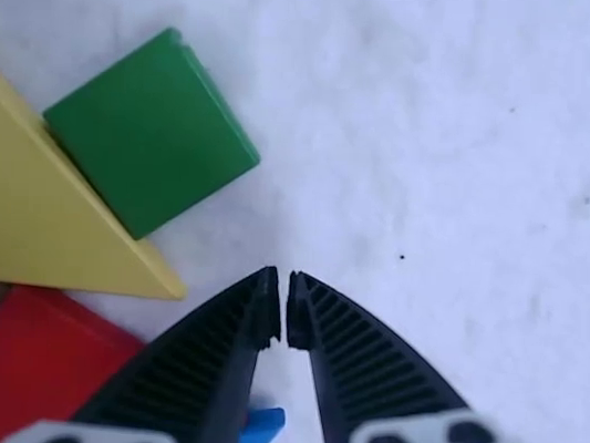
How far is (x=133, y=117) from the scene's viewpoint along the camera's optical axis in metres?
0.113

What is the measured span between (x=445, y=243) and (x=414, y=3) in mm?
60

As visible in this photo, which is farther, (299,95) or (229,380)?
(299,95)

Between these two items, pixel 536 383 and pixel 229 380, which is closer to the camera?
pixel 229 380

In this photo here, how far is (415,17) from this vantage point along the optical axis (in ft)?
0.386

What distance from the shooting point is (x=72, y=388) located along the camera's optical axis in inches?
5.10

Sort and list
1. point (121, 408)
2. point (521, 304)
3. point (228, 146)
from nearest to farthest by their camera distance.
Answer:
point (121, 408)
point (228, 146)
point (521, 304)

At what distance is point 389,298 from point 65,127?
9.0 cm

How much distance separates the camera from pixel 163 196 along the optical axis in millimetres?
117

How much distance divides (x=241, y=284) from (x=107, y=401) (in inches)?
1.59

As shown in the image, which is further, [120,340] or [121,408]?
[120,340]

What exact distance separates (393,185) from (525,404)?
0.253ft

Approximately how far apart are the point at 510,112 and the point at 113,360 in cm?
11.8

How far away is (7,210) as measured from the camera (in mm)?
116

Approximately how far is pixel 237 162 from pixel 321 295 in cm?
3.7

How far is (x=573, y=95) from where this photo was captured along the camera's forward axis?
12.3 centimetres

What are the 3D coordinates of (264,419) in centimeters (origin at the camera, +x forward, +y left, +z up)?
(13.8, 0.8, -5.4)

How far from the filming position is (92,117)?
0.370 ft

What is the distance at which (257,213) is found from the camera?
0.422 feet

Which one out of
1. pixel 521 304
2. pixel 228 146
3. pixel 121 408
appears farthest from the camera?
pixel 521 304

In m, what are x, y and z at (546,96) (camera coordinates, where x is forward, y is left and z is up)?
(0.123, -0.063, 0.031)

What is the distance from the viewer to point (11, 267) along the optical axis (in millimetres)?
120

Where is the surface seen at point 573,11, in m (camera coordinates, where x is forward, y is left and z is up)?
(0.118, -0.067, 0.050)
